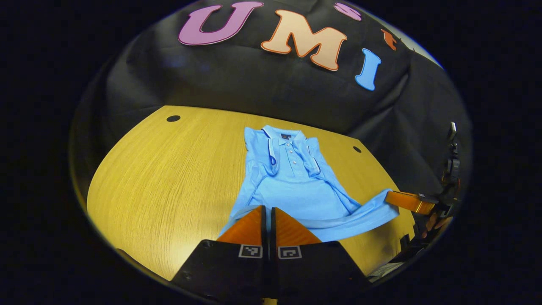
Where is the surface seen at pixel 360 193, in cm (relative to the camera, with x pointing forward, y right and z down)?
(32.3, 26.6, 13.1)

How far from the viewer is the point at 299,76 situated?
0.427 meters

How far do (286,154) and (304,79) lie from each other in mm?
353

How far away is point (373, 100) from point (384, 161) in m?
0.425

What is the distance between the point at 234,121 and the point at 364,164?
1.808 ft

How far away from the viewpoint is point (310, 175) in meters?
0.318

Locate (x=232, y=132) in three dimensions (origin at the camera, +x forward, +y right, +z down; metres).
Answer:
(0.392, -0.117, -0.076)

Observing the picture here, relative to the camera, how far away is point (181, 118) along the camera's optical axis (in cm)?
38.2

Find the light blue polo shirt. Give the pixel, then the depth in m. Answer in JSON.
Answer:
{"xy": [292, 186], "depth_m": 0.282}

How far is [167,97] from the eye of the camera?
395 mm

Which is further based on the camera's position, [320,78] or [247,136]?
[320,78]

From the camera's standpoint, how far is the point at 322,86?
0.467 metres

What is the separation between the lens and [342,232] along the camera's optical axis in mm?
185

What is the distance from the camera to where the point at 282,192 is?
0.262 meters

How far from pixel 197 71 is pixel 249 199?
509 millimetres

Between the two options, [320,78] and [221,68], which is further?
[320,78]

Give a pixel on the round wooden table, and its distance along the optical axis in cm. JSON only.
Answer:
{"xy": [161, 178], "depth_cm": 20.1}

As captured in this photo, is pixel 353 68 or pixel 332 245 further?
pixel 353 68

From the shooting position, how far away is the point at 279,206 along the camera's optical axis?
0.236m
